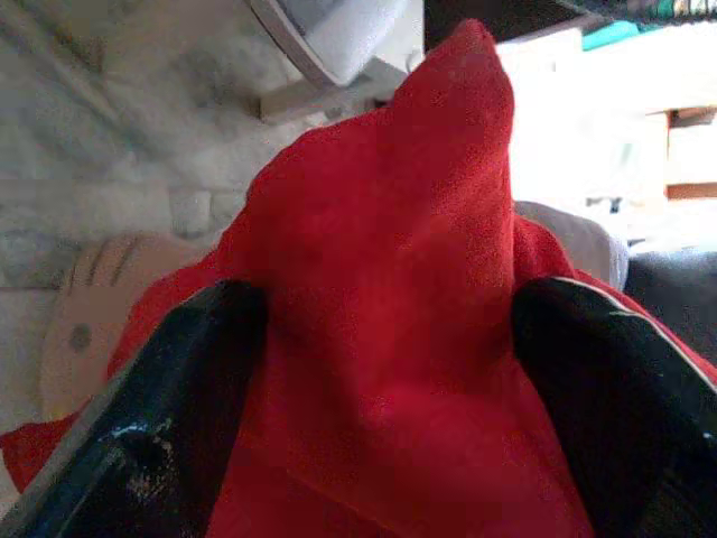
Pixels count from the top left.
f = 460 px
distance from camera to pixel (667, 277)? No need to be exact. Reply in plain English. 28 in from the camera.
Pixel (42, 378) closer than 50 in to the lens? Write 1 for yes and 0 for no. 1
am i right that pixel (599, 241) is further from camera than pixel (310, 226)
Write 1 for yes and 0 for no. 1
Tell me which of pixel (122, 146) and pixel (473, 337) sits nearer to the lens. Reply in plain English. pixel (473, 337)
Depth reading at pixel (407, 521)? No need to be exact. Reply in plain English. Roughly 3 in from the viewpoint.
